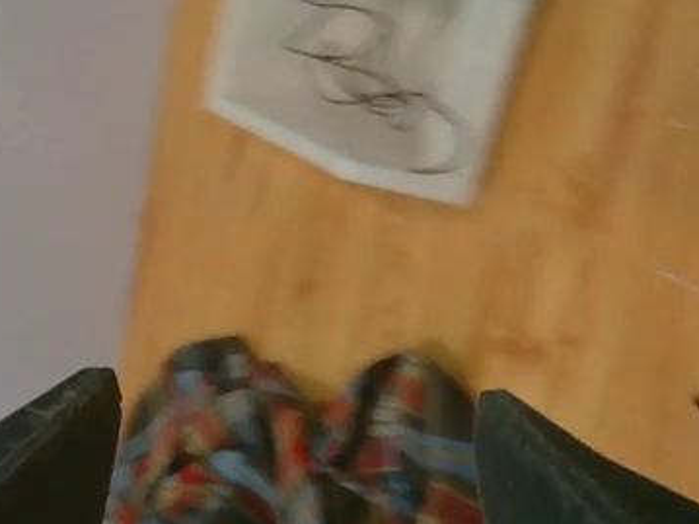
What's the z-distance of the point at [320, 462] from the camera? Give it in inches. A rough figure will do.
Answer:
20 inches, roughly.
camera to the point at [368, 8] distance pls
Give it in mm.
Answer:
Around 517 millimetres.
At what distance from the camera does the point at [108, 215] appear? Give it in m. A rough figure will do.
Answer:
0.73 metres.
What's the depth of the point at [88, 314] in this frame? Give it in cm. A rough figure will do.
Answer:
Roughly 76 centimetres.
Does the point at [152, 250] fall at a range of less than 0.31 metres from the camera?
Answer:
No
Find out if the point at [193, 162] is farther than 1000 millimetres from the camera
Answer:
No
